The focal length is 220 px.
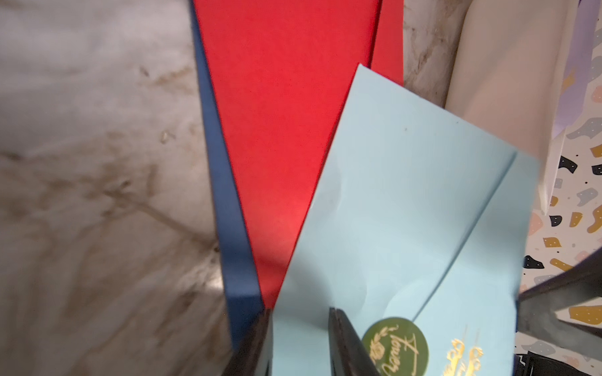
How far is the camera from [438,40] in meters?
0.165

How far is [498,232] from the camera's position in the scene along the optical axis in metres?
0.102

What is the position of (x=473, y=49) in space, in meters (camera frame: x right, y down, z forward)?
(0.133, -0.100, 0.174)

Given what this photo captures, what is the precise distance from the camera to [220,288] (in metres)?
0.081

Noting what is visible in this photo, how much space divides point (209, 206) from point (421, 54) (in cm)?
16.3

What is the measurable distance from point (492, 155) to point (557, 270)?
2.319 ft

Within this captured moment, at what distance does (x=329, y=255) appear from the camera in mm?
92

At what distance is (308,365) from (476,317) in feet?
0.253

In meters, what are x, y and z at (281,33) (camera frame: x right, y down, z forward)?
(-0.007, -0.050, 0.079)

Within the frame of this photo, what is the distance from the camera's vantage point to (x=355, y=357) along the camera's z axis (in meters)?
0.065

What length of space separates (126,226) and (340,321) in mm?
76

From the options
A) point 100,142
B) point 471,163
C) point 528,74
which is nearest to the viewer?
point 100,142

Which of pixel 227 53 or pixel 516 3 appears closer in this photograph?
pixel 227 53

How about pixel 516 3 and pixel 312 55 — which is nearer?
pixel 312 55

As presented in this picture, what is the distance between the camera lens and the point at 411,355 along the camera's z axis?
91 mm

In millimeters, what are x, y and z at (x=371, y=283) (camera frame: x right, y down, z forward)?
(29, 37, 93)

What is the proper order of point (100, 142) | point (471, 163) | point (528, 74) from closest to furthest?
point (100, 142), point (471, 163), point (528, 74)

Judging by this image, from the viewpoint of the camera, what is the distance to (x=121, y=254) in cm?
6.2

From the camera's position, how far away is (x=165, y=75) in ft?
0.210

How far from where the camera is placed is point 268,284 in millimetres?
86

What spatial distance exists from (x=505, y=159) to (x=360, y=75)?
0.075 m

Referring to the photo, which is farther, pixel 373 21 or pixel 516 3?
pixel 516 3
